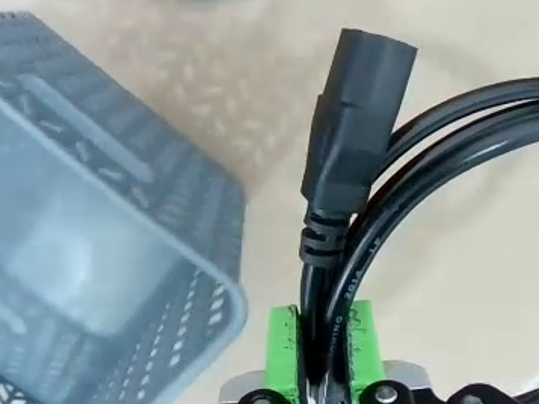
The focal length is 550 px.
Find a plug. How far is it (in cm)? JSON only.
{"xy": [358, 106], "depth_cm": 10.5}
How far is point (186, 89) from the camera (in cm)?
31.9
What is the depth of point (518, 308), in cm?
38.8
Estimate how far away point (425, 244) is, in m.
0.36
